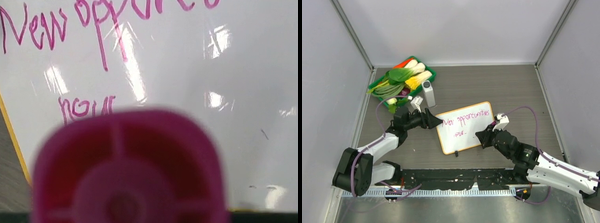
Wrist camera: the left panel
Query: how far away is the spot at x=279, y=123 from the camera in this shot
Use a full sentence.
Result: Seen from the camera, the spot at x=279, y=123 lies at a depth of 19 cm.
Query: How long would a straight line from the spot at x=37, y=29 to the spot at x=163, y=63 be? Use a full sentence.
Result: distance from the spot at x=37, y=29 to the spot at x=163, y=63 is roughly 11 cm
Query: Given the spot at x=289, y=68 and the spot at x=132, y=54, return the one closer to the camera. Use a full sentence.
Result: Measured from the camera, the closer of the spot at x=289, y=68 and the spot at x=132, y=54 is the spot at x=289, y=68.
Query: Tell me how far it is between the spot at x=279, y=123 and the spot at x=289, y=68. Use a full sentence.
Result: The estimated distance from the spot at x=289, y=68 to the spot at x=279, y=123 is 3 cm.
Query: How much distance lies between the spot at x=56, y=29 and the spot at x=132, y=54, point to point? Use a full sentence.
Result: The distance from the spot at x=56, y=29 to the spot at x=132, y=54 is 7 cm.
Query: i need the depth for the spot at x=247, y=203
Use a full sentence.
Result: The camera sees the spot at x=247, y=203 at a depth of 22 cm.
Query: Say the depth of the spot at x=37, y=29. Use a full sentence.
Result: Seen from the camera, the spot at x=37, y=29 lies at a depth of 24 cm.
